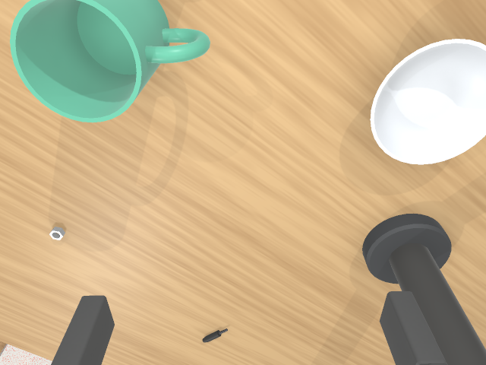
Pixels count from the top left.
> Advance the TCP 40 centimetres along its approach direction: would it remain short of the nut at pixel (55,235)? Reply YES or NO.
NO
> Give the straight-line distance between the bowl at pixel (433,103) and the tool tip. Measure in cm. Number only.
28.2
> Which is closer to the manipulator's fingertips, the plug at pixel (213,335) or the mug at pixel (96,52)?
mug
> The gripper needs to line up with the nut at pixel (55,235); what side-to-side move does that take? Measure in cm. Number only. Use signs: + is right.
-20.9
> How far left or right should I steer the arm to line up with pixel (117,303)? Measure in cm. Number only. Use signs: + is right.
-16.4
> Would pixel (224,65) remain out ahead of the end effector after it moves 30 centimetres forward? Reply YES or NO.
NO
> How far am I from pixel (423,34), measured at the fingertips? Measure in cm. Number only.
27.5
